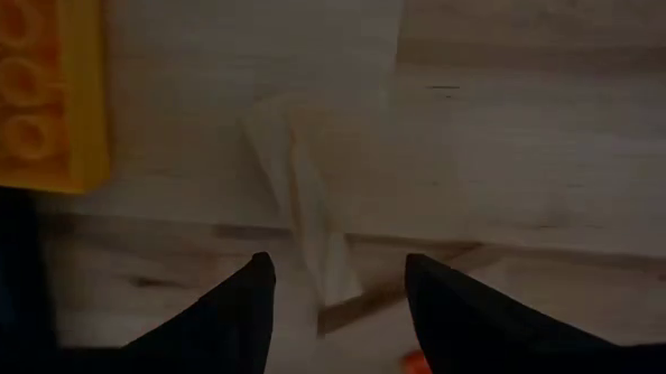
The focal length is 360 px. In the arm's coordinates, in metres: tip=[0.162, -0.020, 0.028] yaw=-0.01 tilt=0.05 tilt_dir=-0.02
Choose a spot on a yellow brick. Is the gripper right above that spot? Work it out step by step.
Yellow brick: at (30, 91)
Spot straight below the gripper: (331, 221)
Offset right in the image ≈ -0.092 m
Offset up in the image ≈ 0.051 m
Image right, in the arm's axes = (cos(yaw), sin(yaw)) = (cos(-0.01), sin(-0.01)) = (1.000, -0.010)
Image up, in the arm's axes = (-sin(yaw), cos(yaw)) = (0.010, 1.000)
Move = offset right × image right + offset up × image up = -0.092 × (1.000, -0.010) + 0.051 × (0.010, 1.000) = (-0.091, 0.052) m
Goal = tip + move = (0.162, -0.020) + (-0.091, 0.052) = (0.071, 0.032) m
Length of the move = √((-0.091)² + 0.052²) = 0.105 m
Lined up (within 0.02 m)? 0.105 ≥ 0.02, so no
